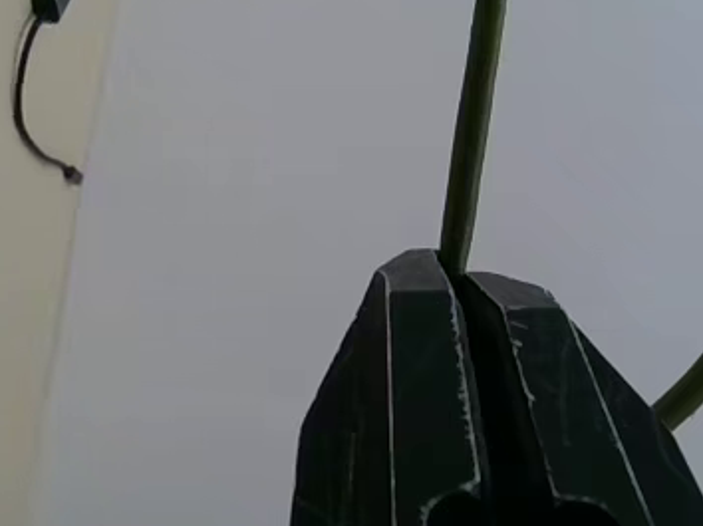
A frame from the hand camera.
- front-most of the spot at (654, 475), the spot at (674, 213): The spot at (654, 475)
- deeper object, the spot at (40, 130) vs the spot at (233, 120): The spot at (233, 120)
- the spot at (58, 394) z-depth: 26.1 inches
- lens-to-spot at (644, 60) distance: 24.0 inches
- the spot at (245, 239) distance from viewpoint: 26.5 inches
